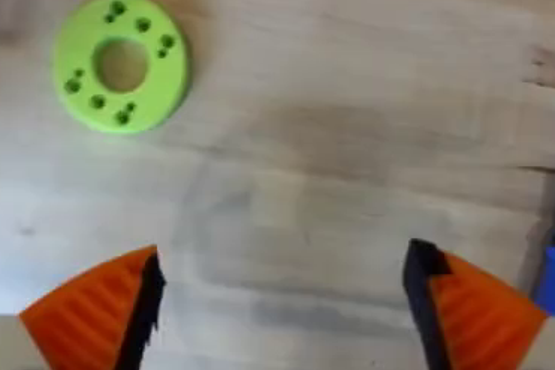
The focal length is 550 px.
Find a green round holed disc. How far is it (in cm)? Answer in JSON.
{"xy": [117, 17], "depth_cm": 36.2}
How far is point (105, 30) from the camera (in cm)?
36.2
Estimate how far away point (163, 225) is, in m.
0.402
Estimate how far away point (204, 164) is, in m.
0.398
